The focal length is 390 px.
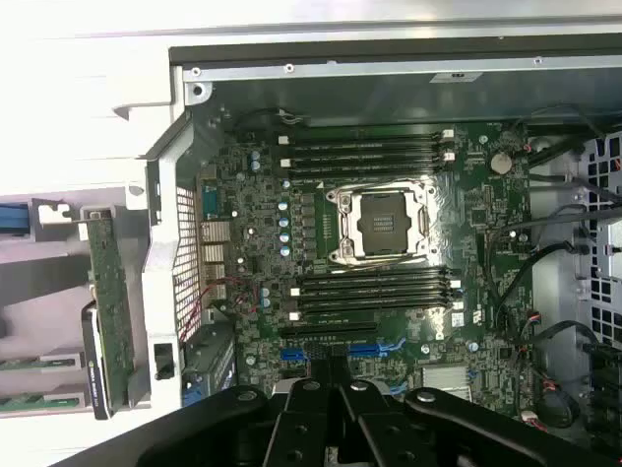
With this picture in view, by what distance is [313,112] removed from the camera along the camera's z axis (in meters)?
0.314

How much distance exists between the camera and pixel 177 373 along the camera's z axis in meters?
0.209

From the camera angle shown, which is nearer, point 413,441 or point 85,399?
point 413,441

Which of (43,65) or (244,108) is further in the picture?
(43,65)

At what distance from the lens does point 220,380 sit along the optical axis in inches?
11.31

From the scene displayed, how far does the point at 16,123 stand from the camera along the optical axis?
1.209 ft

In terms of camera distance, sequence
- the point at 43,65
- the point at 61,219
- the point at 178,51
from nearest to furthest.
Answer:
the point at 178,51 < the point at 61,219 < the point at 43,65

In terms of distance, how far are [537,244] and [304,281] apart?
221 millimetres

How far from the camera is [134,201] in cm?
22.1

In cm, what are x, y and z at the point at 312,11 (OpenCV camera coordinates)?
(0.1, -21.3, 37.2)

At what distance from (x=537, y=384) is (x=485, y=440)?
1.155 feet

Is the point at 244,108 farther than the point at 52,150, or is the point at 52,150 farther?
the point at 52,150

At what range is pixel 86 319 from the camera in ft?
0.960

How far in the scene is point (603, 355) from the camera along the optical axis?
0.342m

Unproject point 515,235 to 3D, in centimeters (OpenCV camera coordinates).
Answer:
(19.2, 0.2, 36.2)

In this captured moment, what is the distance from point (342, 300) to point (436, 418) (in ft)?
0.884

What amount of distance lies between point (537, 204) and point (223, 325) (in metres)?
0.319

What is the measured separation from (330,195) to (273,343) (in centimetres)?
14.7

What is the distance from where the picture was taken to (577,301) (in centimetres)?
37.8

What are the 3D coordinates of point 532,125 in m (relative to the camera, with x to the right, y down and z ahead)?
(0.211, -0.102, 0.366)

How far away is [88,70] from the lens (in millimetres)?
370

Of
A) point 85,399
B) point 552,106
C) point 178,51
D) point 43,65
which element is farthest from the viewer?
point 43,65

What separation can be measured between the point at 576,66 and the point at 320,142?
198mm
